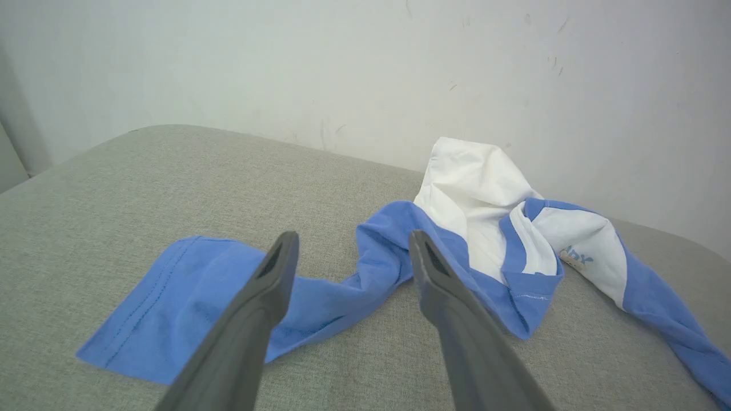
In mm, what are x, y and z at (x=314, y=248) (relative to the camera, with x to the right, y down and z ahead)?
(-42, 45, 251)

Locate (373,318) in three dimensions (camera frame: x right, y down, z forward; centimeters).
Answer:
(0.9, 8.9, 20.6)

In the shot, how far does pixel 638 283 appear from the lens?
243 millimetres

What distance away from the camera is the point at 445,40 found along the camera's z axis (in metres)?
0.492

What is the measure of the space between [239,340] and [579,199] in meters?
0.782

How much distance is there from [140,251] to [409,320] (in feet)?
0.715

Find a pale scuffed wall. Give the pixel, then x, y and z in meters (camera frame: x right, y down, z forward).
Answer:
(342, 69), at (-0.036, -0.247, 0.538)

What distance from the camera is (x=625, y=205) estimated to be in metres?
0.636

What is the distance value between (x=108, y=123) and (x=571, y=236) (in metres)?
0.916

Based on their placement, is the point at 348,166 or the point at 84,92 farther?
the point at 84,92

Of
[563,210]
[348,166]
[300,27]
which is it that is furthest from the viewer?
[300,27]

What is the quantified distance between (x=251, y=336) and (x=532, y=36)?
60.7cm

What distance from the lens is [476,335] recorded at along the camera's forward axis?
63 mm

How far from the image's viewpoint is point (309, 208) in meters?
0.302

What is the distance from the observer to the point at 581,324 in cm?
23.4

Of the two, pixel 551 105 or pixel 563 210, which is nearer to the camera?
pixel 563 210

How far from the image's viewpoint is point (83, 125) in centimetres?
65.3

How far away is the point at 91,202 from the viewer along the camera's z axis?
0.850 feet
